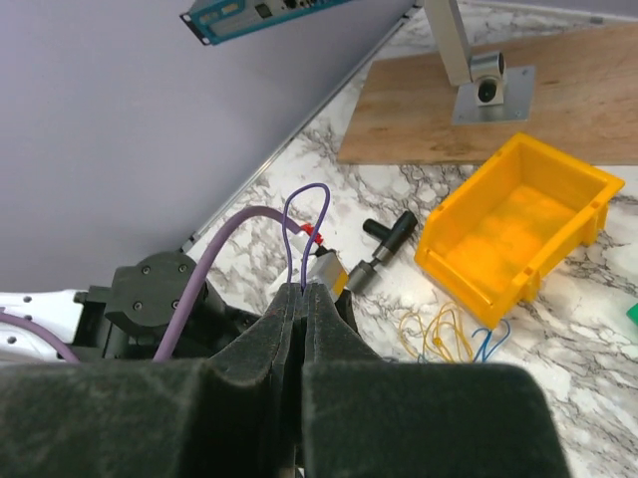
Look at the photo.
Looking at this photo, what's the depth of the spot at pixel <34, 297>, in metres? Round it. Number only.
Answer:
0.32
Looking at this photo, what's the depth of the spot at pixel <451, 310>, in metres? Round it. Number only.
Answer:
0.45
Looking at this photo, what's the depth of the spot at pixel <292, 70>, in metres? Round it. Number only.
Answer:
0.71
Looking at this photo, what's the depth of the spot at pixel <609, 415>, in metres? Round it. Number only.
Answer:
0.35
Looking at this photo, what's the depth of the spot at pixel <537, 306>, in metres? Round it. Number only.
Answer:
0.41
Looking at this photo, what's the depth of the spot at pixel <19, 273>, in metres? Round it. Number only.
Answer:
0.61
